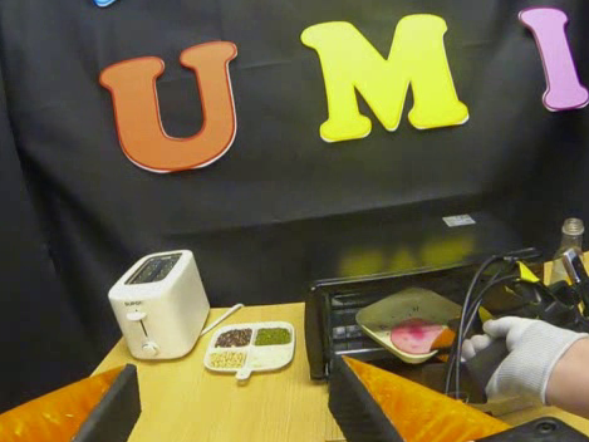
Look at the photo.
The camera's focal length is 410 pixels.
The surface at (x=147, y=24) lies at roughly 28 inches from the camera.
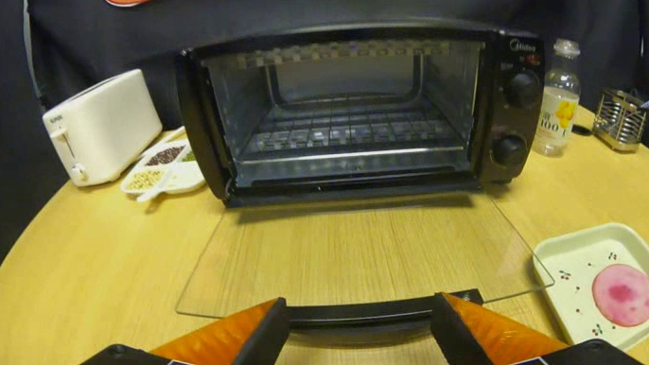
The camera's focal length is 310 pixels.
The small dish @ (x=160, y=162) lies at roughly 16 inches from the camera.
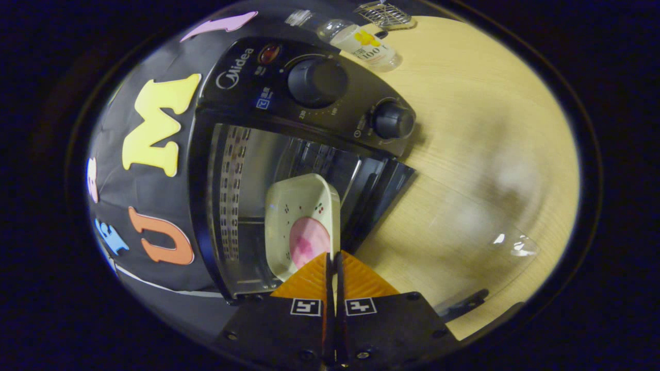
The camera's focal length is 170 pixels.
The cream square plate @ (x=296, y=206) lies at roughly 8 inches from the camera.
